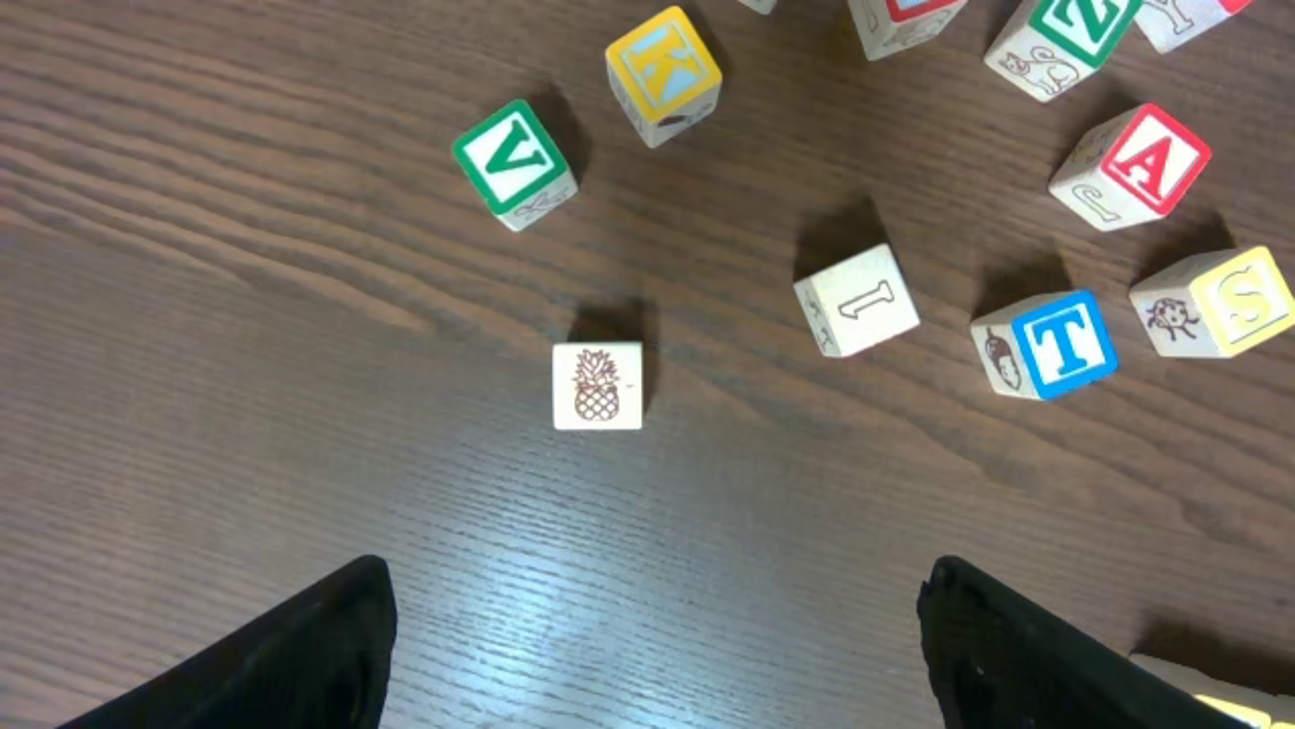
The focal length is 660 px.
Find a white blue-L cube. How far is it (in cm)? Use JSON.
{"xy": [1045, 347], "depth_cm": 22.3}
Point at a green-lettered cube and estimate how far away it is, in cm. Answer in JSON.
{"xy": [510, 158], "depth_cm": 22.2}
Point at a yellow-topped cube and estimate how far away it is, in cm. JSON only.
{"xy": [662, 69], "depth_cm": 22.1}
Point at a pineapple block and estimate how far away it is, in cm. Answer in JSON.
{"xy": [595, 365], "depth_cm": 22.4}
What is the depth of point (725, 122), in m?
0.252
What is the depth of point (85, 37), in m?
0.252
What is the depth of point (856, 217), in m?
0.253
